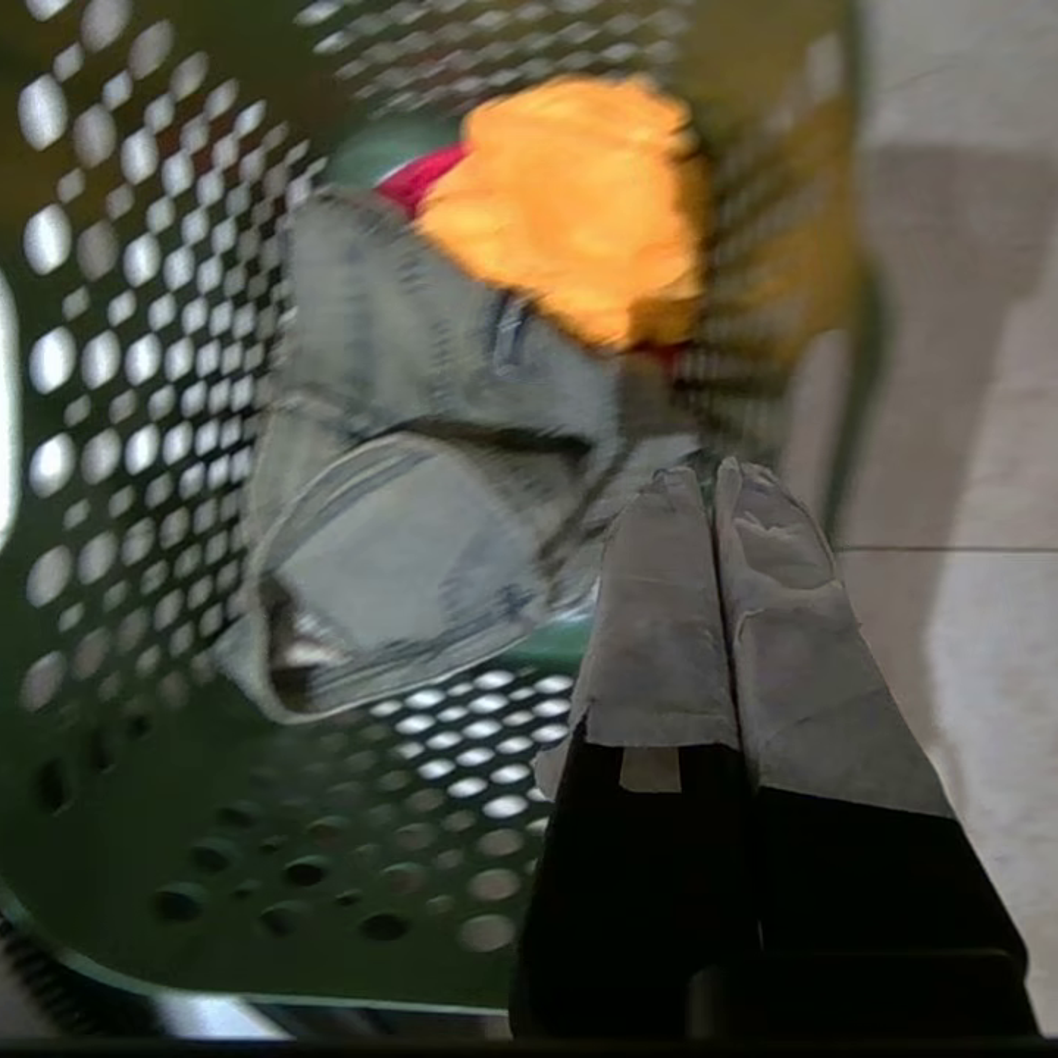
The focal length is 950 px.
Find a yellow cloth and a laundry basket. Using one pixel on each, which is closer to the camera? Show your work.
Yellow cloth: pixel (563, 215), depth ≈ 44.3 cm
Laundry basket: pixel (231, 854), depth ≈ 38.5 cm
Comparison: 38.5 < 44.3
Closer: laundry basket
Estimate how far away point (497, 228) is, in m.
0.458
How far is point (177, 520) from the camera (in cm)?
41.3
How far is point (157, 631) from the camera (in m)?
0.409
